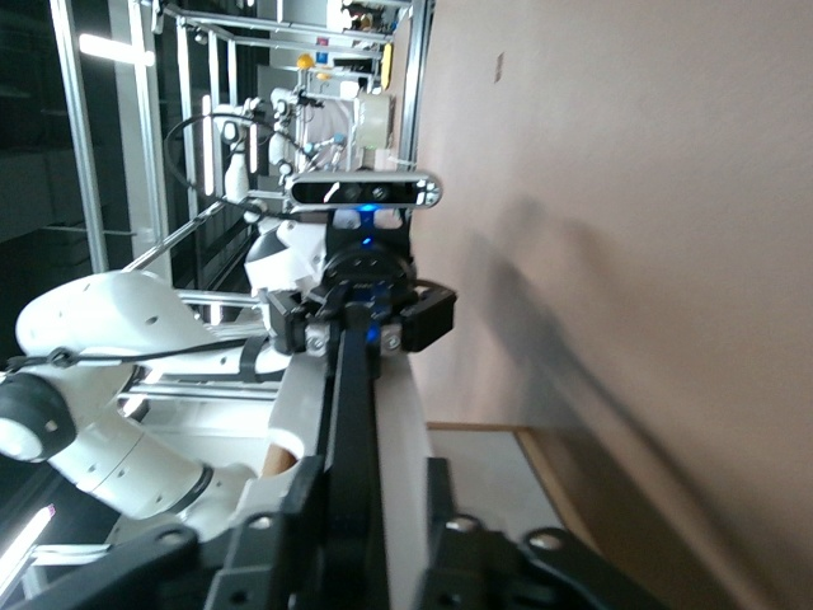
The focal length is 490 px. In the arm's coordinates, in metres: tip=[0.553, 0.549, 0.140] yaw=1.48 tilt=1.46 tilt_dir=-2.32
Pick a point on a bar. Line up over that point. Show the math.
Bar: at (352, 421)
Where the gripper would land: (761, 488)
Gap right in the image ~ -0.003 m
Gap up in the image ~ 0.023 m
Image right, in the arm's axes = (cos(yaw), sin(yaw)) = (cos(1.48), sin(1.48)) = (0.091, 0.996)
Image up, in the arm's axes = (-sin(yaw), cos(yaw)) = (-0.996, 0.091)
Move = gap right * image right + gap up * image up = -0.003 * (0.091, 0.996) + 0.023 * (-0.996, 0.091) = (-0.023, -0.001) m
Target = tip + move = (0.553, 0.549) + (-0.023, -0.001) = (0.530, 0.548) m
Distance to move = sqrt((-0.023)**2 + (-0.001)**2) = 0.023 m
Lined up to begin with (within 0.02 m)? 0.023 >= 0.02, so no
